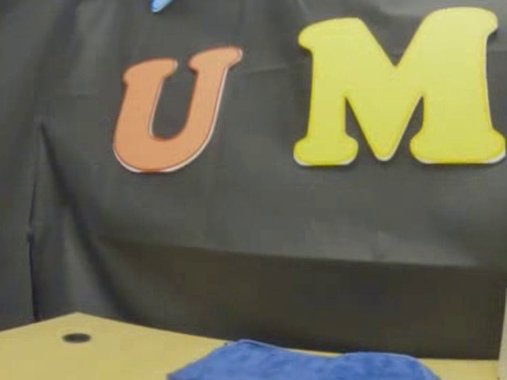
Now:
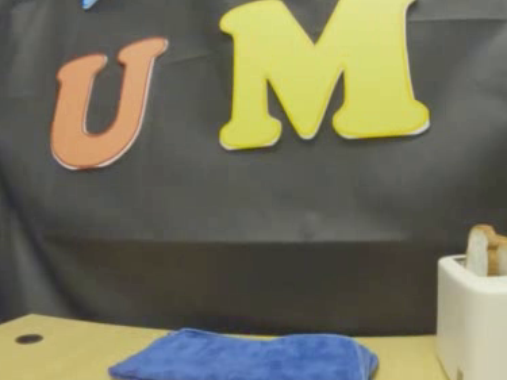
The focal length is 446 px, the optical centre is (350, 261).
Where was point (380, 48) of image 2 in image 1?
[460, 75]
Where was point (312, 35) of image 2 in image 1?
[393, 58]
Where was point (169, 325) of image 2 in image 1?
[227, 335]
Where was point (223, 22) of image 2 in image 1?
[302, 37]
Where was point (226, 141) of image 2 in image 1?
[300, 156]
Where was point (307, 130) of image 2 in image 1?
[384, 152]
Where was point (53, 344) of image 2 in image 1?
[102, 345]
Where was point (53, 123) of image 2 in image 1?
[117, 124]
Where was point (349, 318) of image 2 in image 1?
[411, 338]
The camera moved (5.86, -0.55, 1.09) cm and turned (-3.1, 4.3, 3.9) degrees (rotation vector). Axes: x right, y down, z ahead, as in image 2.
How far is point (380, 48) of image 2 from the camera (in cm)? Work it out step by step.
Same point in image 1: (460, 75)
Lens distortion: too large to triangulate
Estimated depth ≈ 65.4 cm
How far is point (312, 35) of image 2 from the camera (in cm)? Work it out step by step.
Same point in image 1: (393, 58)
Lens distortion: too large to triangulate
Estimated depth ≈ 68.8 cm
